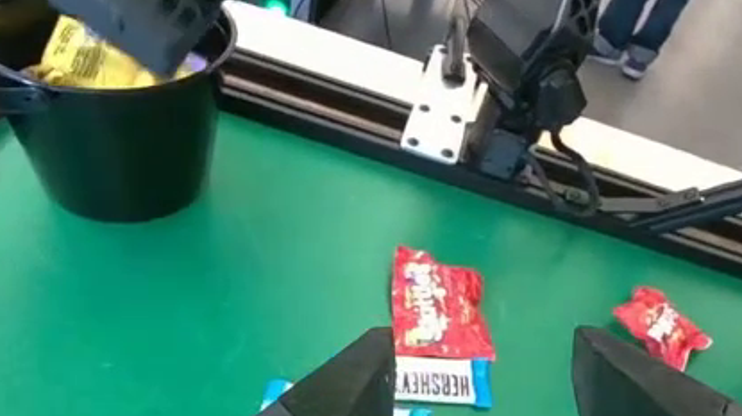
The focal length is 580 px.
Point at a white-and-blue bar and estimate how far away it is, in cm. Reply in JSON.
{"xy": [435, 382], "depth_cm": 35.7}
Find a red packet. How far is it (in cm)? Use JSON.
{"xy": [435, 307], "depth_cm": 39.0}
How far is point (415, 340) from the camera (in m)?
0.374
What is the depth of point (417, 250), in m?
0.417
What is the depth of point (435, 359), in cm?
36.7
